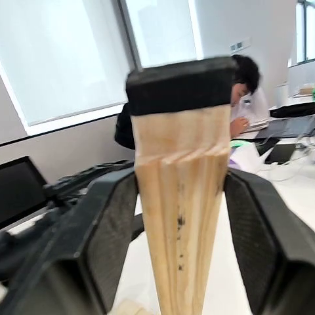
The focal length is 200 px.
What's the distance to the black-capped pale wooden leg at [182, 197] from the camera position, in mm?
91 mm.
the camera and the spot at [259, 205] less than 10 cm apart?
Yes.
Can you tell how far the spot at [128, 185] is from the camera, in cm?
9 cm.
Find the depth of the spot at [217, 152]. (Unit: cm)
8 cm.
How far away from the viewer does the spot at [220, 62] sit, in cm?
8 cm.
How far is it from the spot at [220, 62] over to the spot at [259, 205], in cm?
5 cm.
